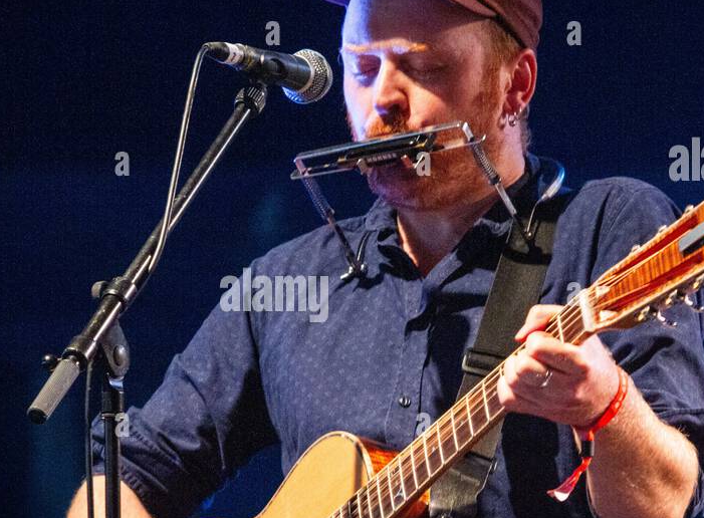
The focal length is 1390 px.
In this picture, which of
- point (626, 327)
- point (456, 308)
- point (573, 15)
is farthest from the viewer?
point (573, 15)

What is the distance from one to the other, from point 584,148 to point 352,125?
0.63 metres

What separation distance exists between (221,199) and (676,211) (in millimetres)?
1295

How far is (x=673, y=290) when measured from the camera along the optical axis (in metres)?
1.97

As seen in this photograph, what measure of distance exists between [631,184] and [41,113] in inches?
62.1

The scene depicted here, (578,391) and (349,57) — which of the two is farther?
(349,57)

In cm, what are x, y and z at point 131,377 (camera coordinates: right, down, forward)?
(-55, 30, 345)

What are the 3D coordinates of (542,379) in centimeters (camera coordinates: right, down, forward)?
(28, 18, 206)

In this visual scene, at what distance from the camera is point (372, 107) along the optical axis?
2746 millimetres

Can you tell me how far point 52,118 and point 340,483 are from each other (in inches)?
56.3

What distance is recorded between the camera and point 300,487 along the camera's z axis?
260 cm

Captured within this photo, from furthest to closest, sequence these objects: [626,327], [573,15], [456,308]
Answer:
1. [573,15]
2. [456,308]
3. [626,327]

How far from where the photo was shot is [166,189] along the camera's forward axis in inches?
136

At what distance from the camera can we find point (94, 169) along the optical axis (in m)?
3.48

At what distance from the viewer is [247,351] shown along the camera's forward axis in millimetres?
2972

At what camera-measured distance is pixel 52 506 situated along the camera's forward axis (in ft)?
11.2

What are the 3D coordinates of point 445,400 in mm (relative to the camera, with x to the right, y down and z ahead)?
(171, 258, 2540)

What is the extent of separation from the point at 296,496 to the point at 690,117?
1.24m

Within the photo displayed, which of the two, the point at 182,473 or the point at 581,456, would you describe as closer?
the point at 581,456

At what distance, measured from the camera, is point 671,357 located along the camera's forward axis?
2.34 metres

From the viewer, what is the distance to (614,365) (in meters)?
2.07

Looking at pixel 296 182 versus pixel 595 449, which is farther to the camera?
pixel 296 182

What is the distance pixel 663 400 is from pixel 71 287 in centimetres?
169
